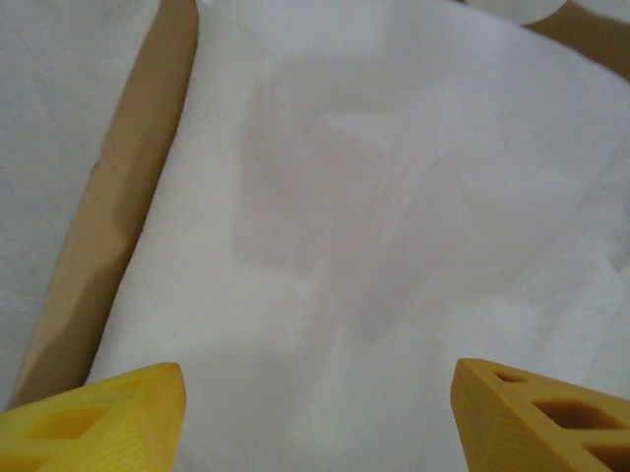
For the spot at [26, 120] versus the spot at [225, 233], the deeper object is the spot at [26, 120].
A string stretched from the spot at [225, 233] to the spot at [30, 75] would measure 15 cm.
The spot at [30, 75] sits 19 cm from the camera.
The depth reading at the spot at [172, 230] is 15 cm.
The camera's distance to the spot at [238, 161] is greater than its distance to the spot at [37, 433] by 7 cm.
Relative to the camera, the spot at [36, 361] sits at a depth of 13 cm.
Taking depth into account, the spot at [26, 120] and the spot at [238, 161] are 14 cm apart.
